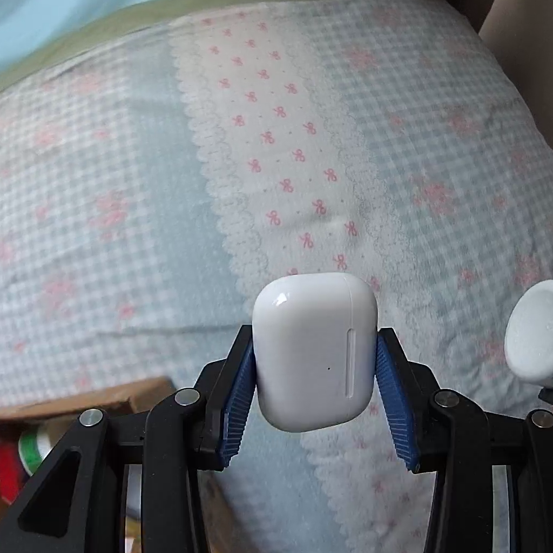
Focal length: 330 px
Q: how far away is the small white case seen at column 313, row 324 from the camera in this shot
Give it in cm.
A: 10.1 centimetres
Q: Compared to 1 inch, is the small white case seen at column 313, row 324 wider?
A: Yes
